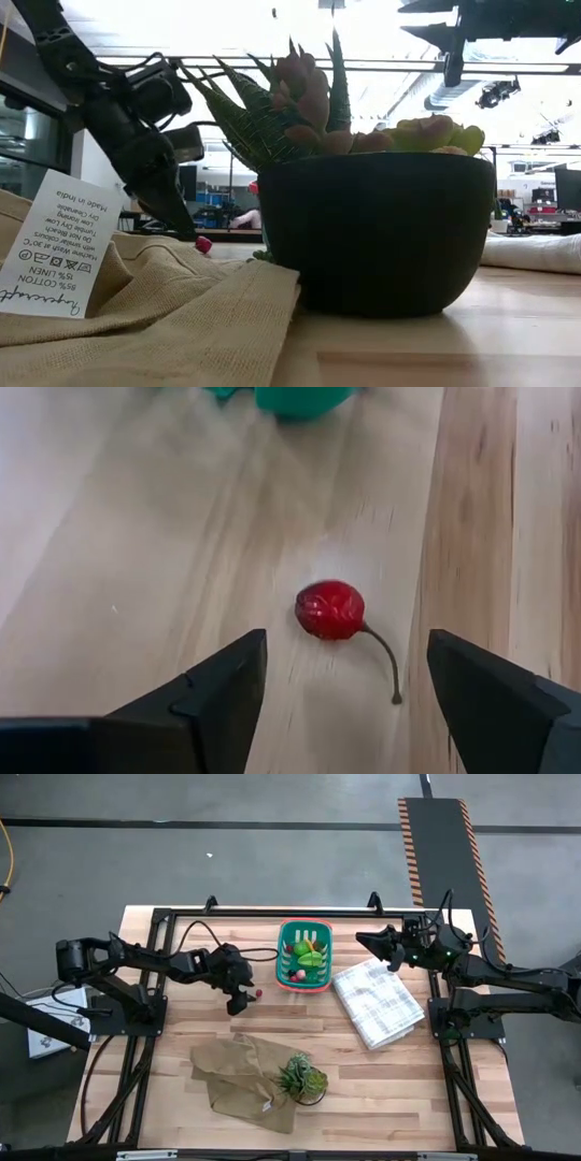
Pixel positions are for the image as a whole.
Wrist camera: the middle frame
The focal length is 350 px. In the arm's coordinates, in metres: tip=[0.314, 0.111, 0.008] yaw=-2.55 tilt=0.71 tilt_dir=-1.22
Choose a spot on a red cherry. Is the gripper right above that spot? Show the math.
Red cherry: pixel (329, 608)
Spot straight below the gripper: (338, 658)
Offset right in the image ≈ -0.008 m
Offset up in the image ≈ 0.014 m
Image right, in the arm's axes = (cos(yaw), sin(yaw)) = (cos(-2.55), sin(-2.55)) = (-0.830, -0.558)
Image up, in the arm's axes = (-sin(yaw), cos(yaw)) = (0.558, -0.830)
Move = offset right * image right + offset up * image up = -0.008 * (-0.830, -0.558) + 0.014 * (0.558, -0.830) = (0.014, -0.007) m
New position = tip + move = (0.314, 0.111) + (0.014, -0.007) = (0.328, 0.104) m
Distance to move = sqrt(0.014^2 + (-0.007)^2) = 0.016 m
Lined up (within 0.02 m)? 0.016 < 0.02, so yes
